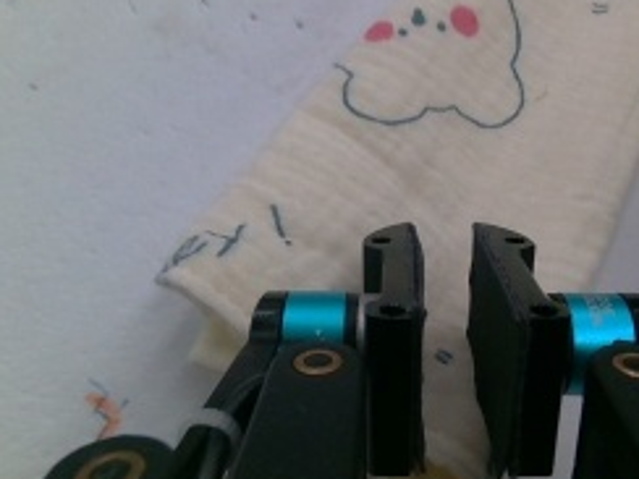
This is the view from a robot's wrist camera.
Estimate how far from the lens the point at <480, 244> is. Maybe 95 millimetres.
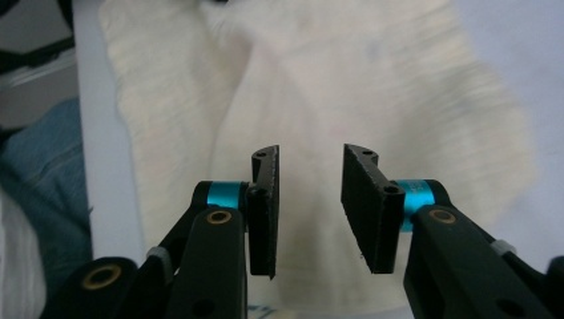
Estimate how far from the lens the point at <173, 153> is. Maybe 170 millimetres.
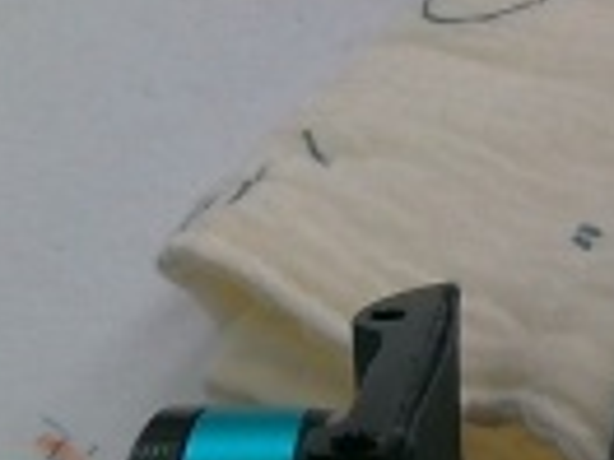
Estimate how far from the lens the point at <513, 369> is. Maybe 109 millimetres.
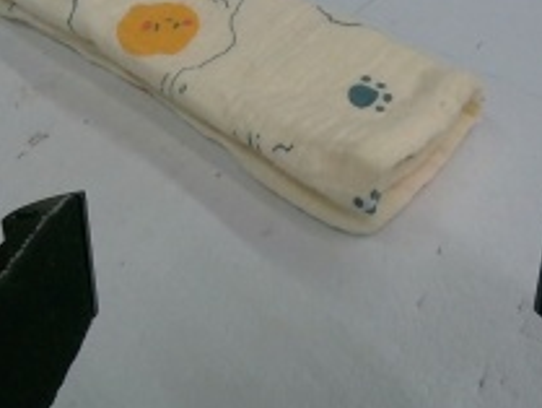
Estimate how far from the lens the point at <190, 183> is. Maybe 206 millimetres.
